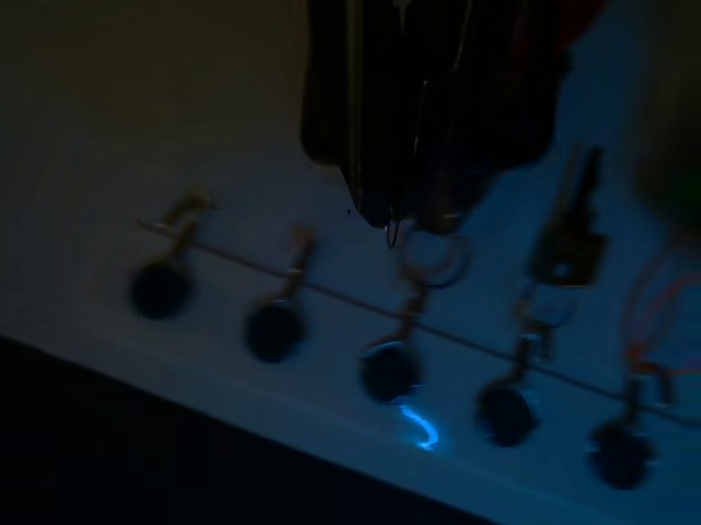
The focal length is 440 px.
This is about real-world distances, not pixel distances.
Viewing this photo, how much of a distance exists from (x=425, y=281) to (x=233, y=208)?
72 millimetres

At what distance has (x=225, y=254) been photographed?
0.15 meters

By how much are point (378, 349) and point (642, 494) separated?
0.10 metres

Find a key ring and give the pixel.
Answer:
[429,253]

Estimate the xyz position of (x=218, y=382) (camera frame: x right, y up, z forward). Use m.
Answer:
(-0.047, -0.040, 0.153)

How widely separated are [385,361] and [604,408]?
78mm

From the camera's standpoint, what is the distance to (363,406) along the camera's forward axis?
152 millimetres

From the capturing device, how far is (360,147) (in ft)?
0.26

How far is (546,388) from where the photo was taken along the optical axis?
0.493ft

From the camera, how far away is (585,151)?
144mm

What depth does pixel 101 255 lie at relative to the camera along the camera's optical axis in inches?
6.05

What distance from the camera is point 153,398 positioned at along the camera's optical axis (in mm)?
153

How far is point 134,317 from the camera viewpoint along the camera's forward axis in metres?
0.15

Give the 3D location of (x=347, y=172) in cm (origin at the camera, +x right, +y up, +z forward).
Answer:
(-0.1, 1.9, 8.5)

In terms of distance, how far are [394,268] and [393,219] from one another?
0.06 metres
